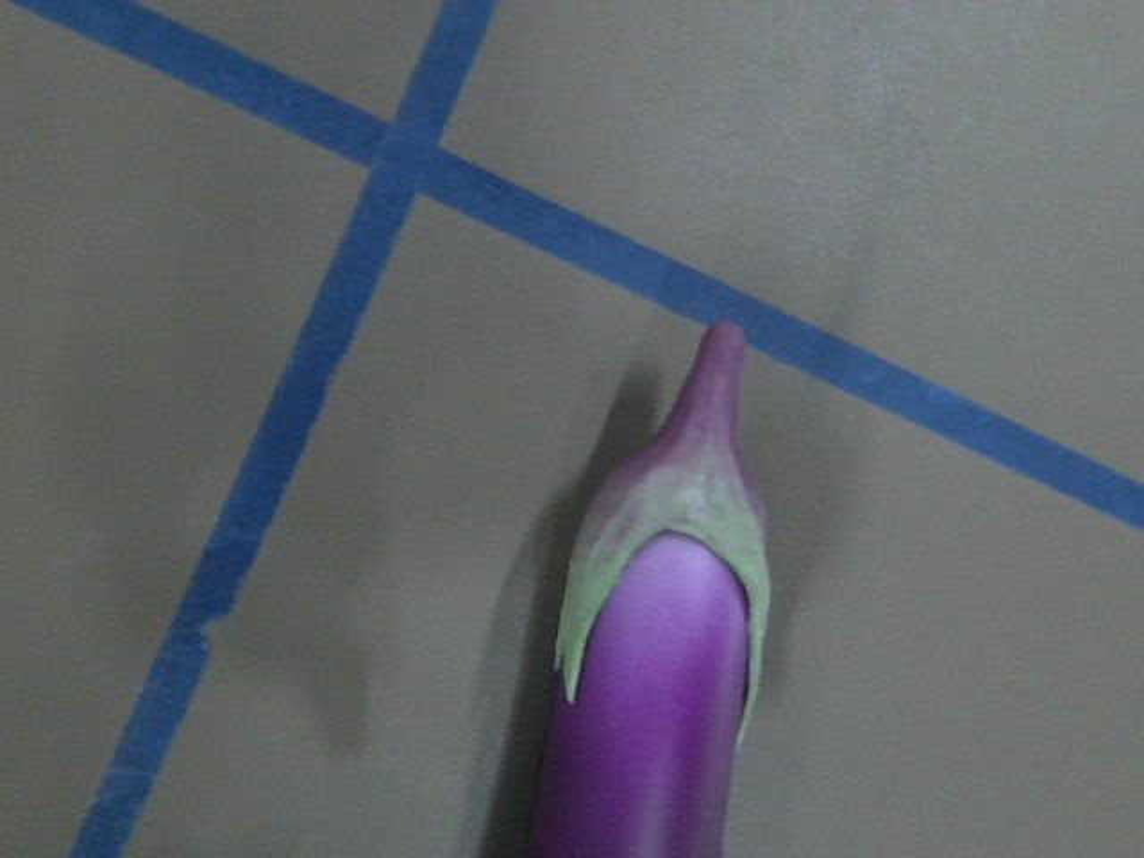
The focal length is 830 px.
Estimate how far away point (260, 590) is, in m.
0.172
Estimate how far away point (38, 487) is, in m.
0.165
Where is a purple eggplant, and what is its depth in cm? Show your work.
Pixel: (669, 585)
Opposite edges: (567, 581), (765, 608)
Size in the image = √((765 - 567)² + (608 - 581)²) = 200 px
Real size ≈ 3.6 cm
Depth = focal length × real size / size in the image = 830 × 3.6 / 200 = 14.9 cm
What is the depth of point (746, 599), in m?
0.150
